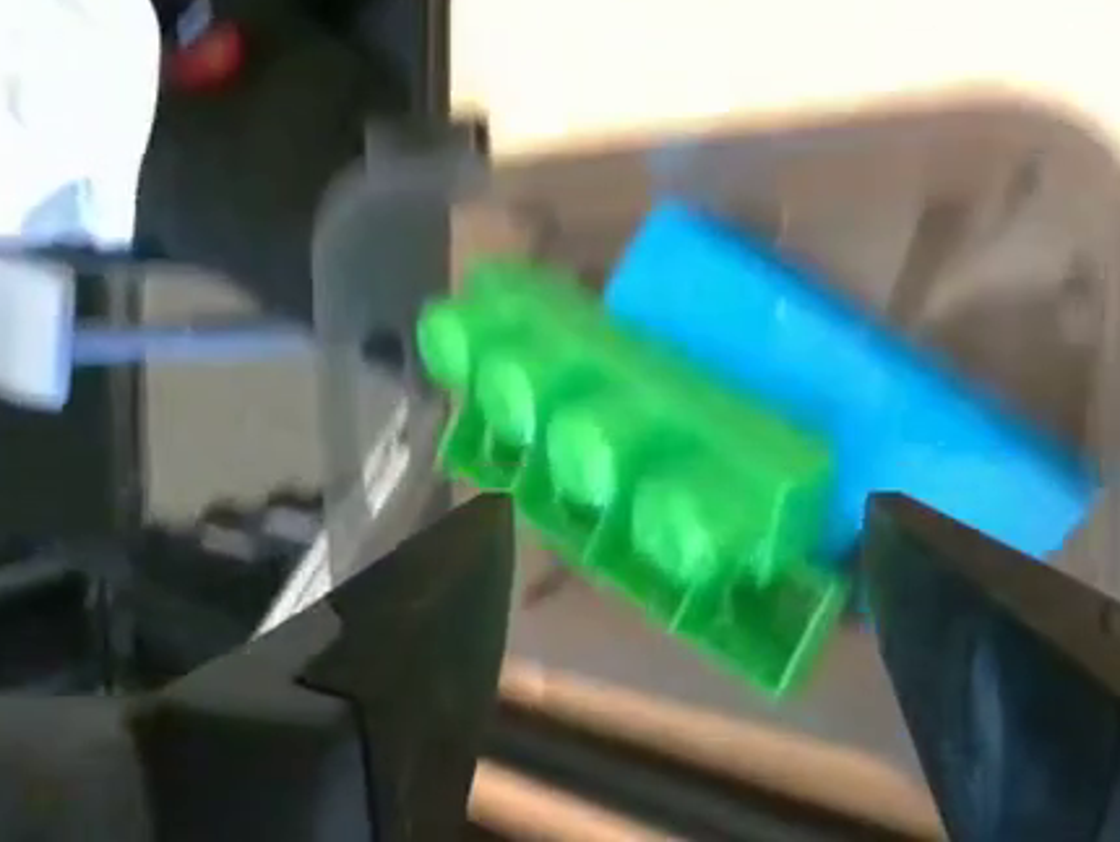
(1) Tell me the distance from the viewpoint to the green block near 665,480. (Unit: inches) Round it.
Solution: The camera is 8 inches from the green block near 665,480.
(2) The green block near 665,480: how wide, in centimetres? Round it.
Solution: Around 6 centimetres across.
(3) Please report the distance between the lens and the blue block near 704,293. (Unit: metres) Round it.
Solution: It's 0.22 metres away.
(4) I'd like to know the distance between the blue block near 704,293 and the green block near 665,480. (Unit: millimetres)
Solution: Looks like 51 millimetres.
